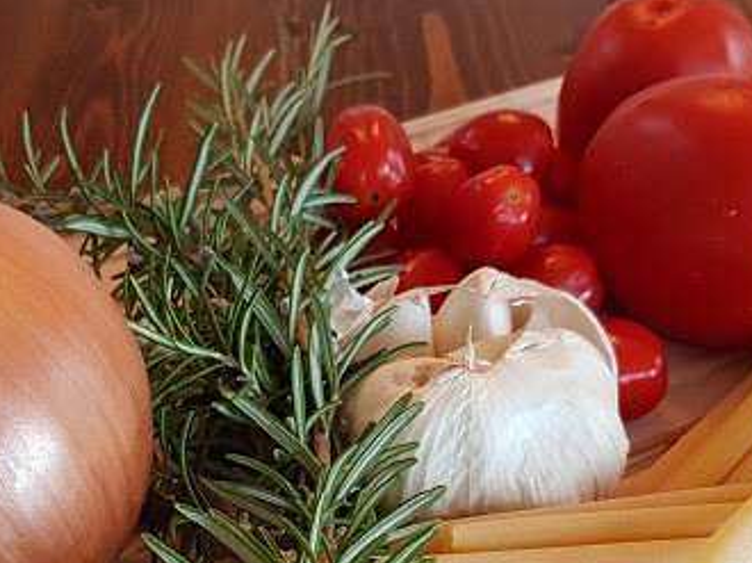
The estimated distance from the red tomato at x=650, y=53 to pixel x=500, y=5 is eighteen centimetres.
Pixel x=500, y=5 is at a depth of seventy-two centimetres.
The distance from the camera to the red tomato at x=650, y=53 comes out to fifty-five centimetres.
Pixel x=602, y=256 and pixel x=62, y=42 sit about twenty-seven centimetres from each other.
From where the picture was taken, pixel x=62, y=42 is about seventy-three centimetres away.
By my estimate, pixel x=602, y=256 is fifty-two centimetres from the camera.
Pixel x=748, y=276 lies at roughly fifty centimetres from the camera.
